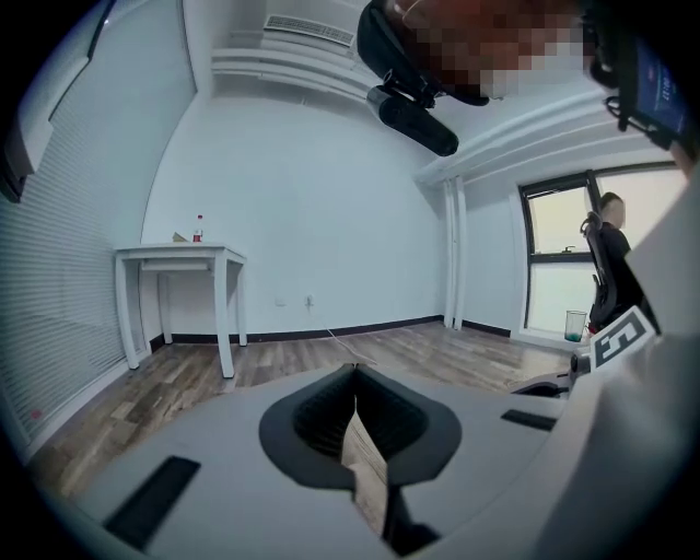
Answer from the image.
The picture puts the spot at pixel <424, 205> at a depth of 2.12 meters.
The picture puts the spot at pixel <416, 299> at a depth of 2.08 meters.
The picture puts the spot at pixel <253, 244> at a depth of 1.29 meters.
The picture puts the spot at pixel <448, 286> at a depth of 2.00 meters.
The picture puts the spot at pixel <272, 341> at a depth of 1.38 meters.
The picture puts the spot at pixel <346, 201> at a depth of 1.63 meters.
